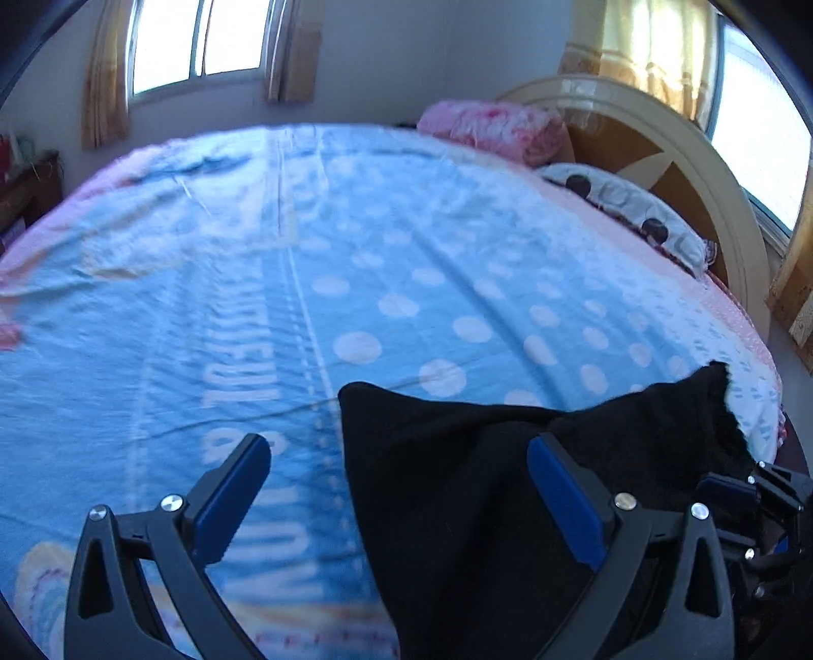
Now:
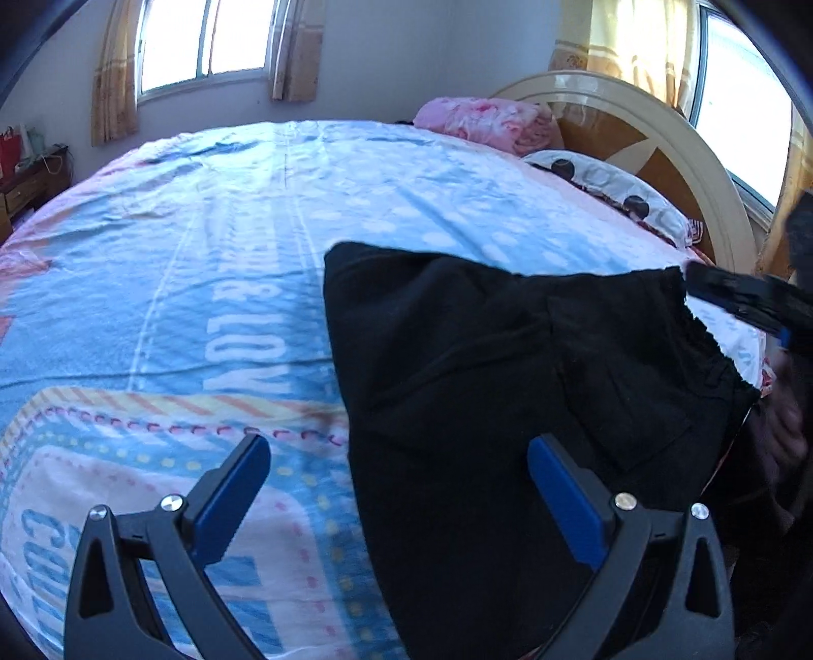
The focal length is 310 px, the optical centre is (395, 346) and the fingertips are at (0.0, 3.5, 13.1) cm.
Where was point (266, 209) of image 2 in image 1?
[255, 274]
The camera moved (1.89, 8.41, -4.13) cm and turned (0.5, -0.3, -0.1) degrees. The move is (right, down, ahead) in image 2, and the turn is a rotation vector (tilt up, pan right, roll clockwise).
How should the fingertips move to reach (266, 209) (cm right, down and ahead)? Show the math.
In image 1: (255, 274)
Lens distortion: too large to triangulate
Depth ~ 27.8 cm
Right of the camera ~ -13.4 cm
Down from the camera ~ -14.2 cm
Offset = (right, down, depth) - fingertips = (-13.4, -14.2, 27.8) - (0.0, 3.5, 13.1) = (-13.4, -17.7, 14.7) cm
Between the fingers? no
